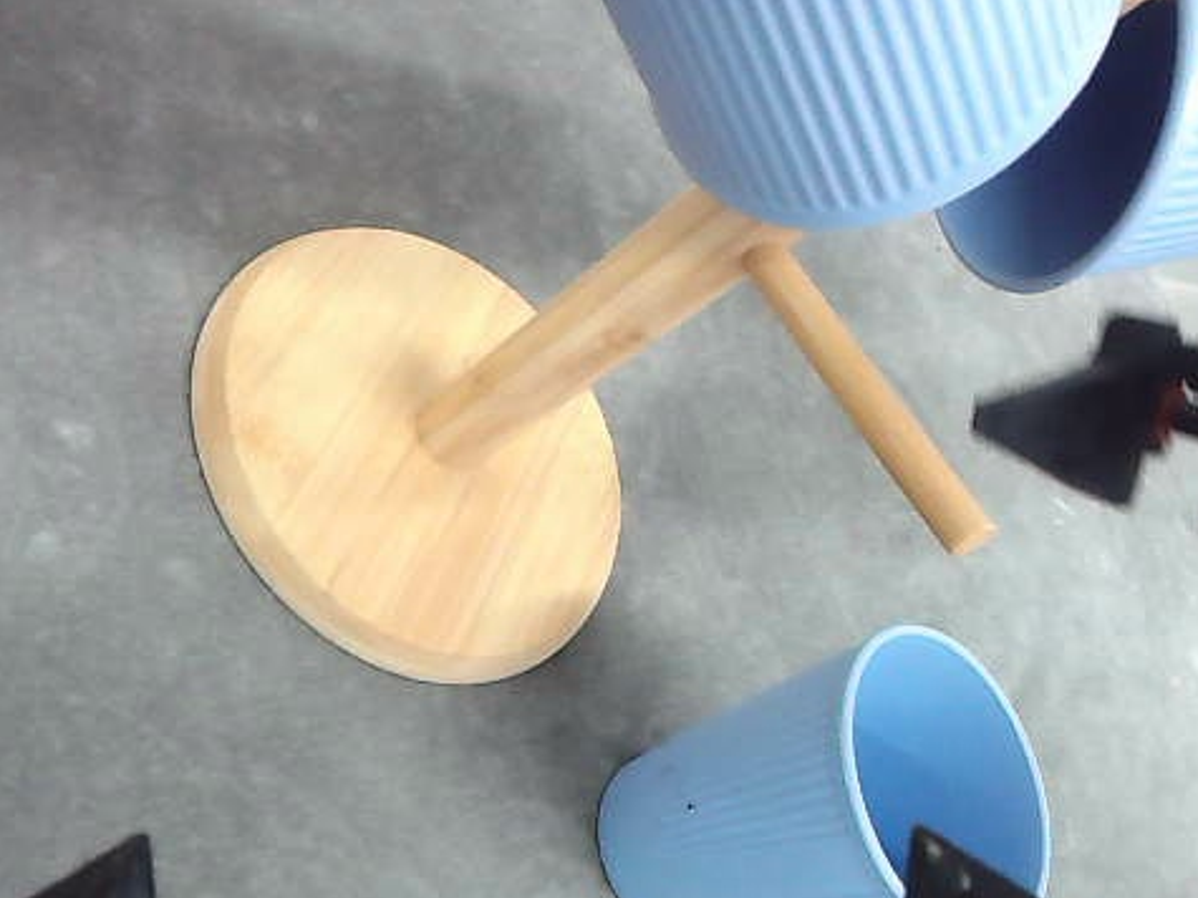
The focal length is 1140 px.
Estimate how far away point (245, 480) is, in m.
0.31
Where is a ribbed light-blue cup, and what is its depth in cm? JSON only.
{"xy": [765, 823], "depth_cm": 28.8}
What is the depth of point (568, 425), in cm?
39.6
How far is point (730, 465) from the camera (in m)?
0.47
